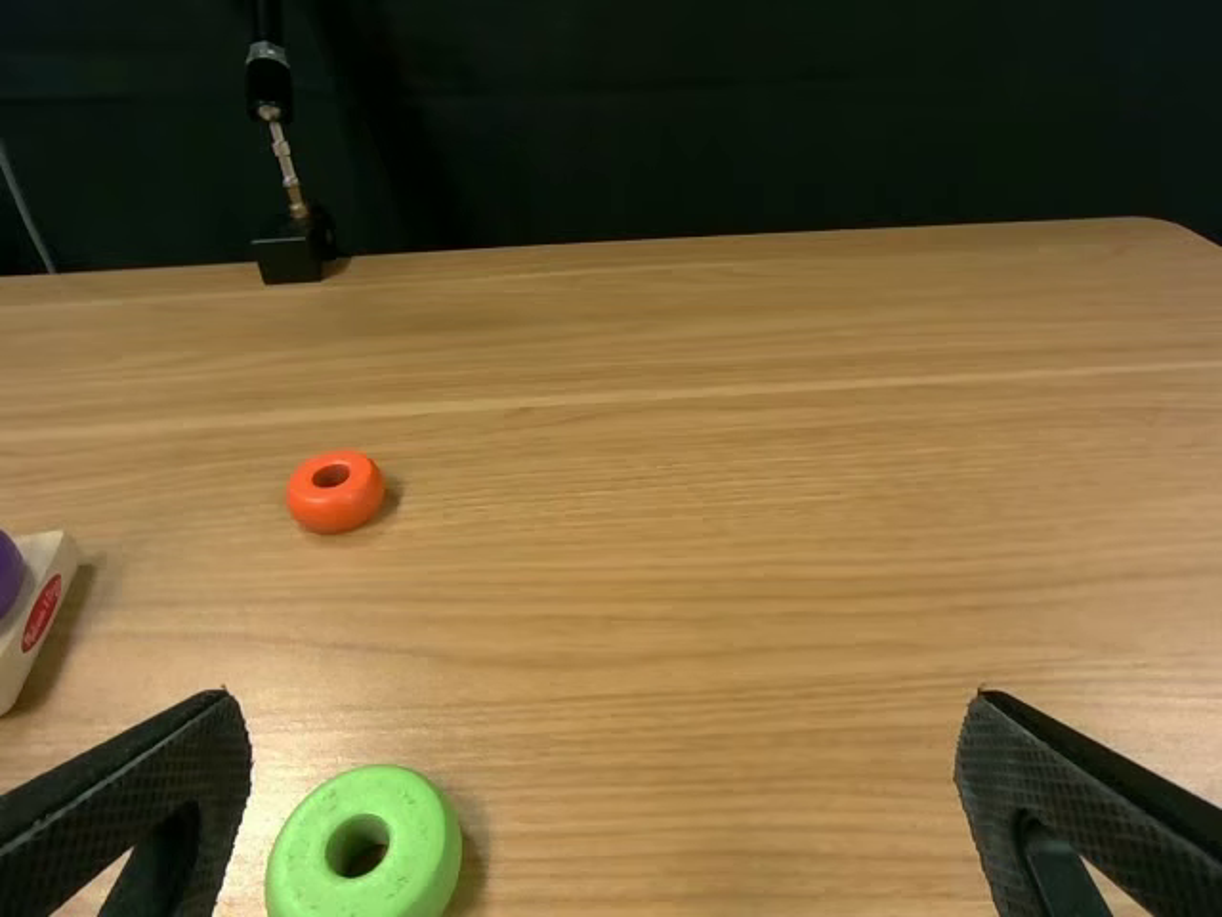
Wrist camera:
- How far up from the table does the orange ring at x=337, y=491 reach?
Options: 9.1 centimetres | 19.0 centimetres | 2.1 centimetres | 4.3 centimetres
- 2.1 centimetres
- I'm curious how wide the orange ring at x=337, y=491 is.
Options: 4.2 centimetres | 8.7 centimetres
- 4.2 centimetres
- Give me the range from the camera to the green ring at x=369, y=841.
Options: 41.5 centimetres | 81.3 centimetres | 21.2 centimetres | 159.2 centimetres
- 21.2 centimetres
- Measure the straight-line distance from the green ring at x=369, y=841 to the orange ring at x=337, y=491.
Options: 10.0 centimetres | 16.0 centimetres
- 16.0 centimetres
